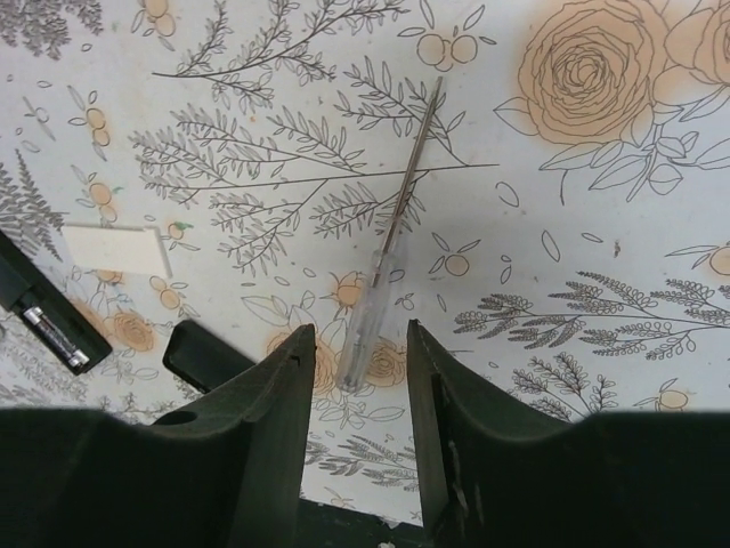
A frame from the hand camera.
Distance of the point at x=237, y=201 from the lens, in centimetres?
Roughly 19.3 cm.
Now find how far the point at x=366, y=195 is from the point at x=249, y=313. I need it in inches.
Roughly 3.5 in.
